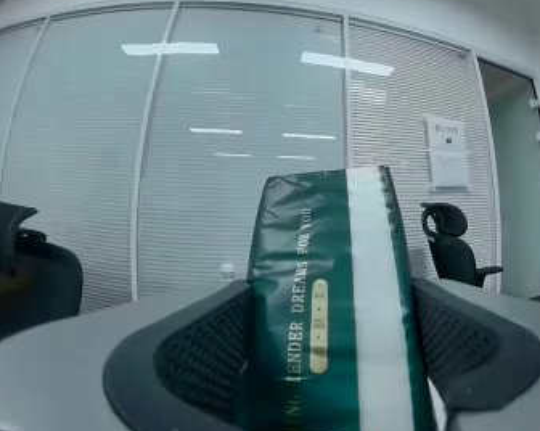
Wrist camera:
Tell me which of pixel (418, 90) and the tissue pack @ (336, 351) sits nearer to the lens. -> The tissue pack @ (336, 351) is in front.
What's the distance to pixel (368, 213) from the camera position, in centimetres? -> Estimated at 9.2 centimeters.
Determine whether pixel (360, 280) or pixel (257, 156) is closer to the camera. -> Looks like pixel (360, 280).
